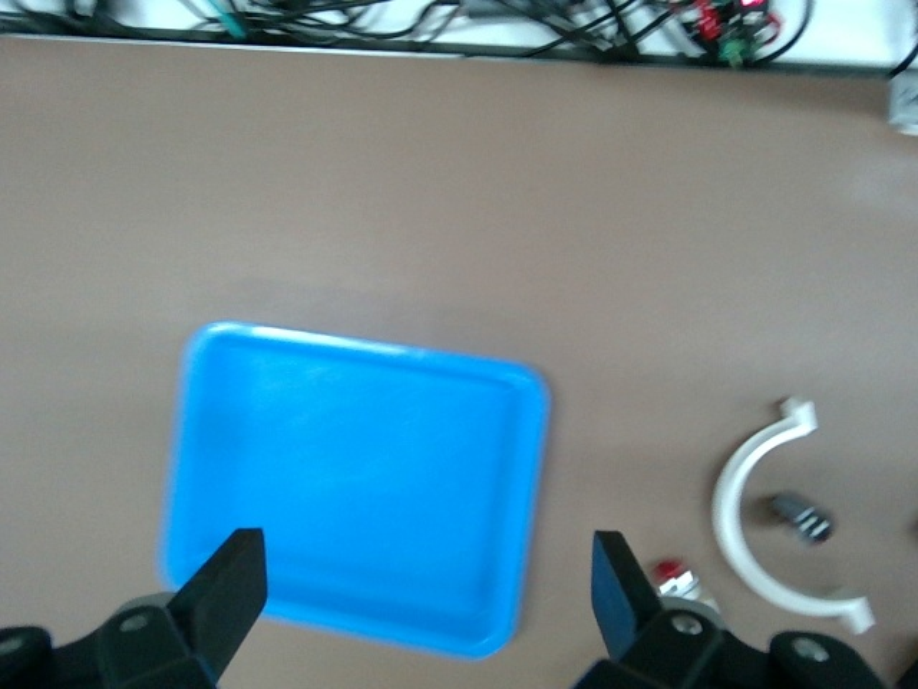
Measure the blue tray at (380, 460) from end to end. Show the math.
True size ≈ 33.6 cm
Edges: (174, 463), (531, 515)
Apparent size = √((531 - 174)² + (515 - 463)²) = 361 px
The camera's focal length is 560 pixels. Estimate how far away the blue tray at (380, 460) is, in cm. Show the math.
Distance from the camera = focal length × true size / apparent size = 560 × 33.6 / 361 = 52.1 cm
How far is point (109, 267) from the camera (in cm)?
54.3
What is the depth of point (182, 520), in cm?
52.4
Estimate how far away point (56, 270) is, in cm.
54.8
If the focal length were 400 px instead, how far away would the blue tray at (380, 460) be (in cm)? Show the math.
Distance from the camera = focal length × true size / apparent size = 400 × 33.6 / 361 = 37.2 cm
